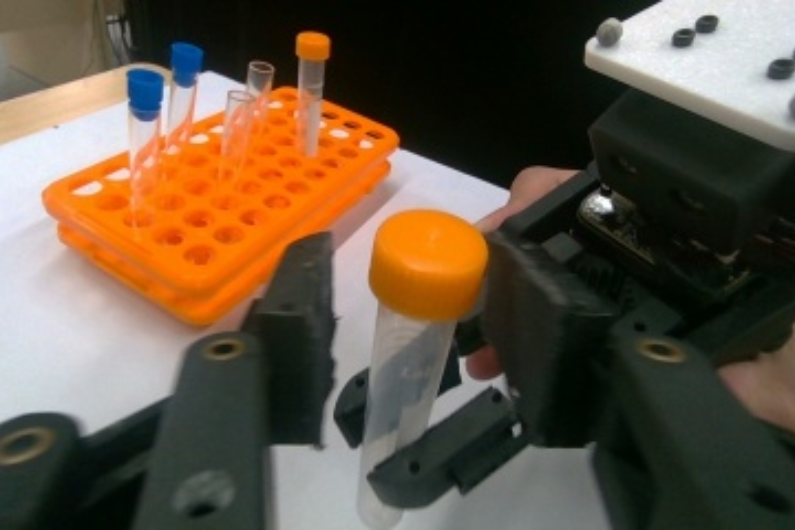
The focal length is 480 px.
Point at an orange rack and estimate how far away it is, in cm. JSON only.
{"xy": [191, 248], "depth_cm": 25.8}
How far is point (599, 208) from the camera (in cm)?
14.5
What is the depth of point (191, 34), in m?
1.291
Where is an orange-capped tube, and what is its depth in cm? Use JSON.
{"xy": [429, 248], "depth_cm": 9.1}
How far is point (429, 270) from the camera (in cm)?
8.7
